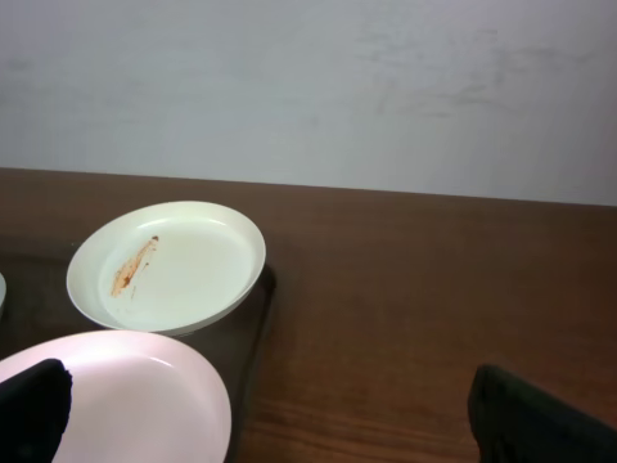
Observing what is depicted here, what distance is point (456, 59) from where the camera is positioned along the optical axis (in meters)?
0.533

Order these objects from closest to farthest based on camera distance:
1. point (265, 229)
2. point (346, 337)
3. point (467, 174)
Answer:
point (346, 337)
point (265, 229)
point (467, 174)

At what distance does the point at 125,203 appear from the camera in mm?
565

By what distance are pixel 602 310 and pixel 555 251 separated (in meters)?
0.102

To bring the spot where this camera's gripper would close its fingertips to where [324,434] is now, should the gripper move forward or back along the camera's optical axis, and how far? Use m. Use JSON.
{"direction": "forward", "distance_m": 0.179}

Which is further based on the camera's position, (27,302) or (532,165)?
(532,165)

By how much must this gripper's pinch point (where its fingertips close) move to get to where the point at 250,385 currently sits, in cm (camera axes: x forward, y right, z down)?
(20.8, -3.4, 7.8)

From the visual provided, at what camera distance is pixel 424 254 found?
1.552 ft

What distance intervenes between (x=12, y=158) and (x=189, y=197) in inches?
14.29

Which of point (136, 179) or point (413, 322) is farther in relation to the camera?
point (136, 179)

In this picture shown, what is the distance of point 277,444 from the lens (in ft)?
0.868

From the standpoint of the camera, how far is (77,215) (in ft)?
1.736

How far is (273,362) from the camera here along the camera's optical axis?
1.066 feet

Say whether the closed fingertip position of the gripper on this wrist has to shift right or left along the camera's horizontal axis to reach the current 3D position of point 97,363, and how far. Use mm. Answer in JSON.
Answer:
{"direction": "left", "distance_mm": 148}

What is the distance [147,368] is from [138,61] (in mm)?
462

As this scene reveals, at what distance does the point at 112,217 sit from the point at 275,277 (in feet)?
0.832

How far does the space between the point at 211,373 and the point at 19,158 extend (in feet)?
2.053

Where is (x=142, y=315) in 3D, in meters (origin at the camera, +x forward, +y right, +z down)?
(0.352, -0.146, 0.074)

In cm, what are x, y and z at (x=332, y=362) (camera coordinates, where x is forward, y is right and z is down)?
(32.9, 1.8, 10.2)

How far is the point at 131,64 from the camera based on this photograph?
0.578 m

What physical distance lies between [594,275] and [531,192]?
0.183 metres

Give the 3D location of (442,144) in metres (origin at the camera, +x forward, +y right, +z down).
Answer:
(0.583, 0.180, -0.117)

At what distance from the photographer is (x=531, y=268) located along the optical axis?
0.457m

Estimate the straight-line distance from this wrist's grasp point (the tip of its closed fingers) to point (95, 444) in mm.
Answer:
226

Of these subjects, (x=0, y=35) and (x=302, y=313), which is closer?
(x=302, y=313)

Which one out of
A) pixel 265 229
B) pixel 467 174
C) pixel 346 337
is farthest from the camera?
pixel 467 174

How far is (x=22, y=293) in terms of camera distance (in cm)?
37.9
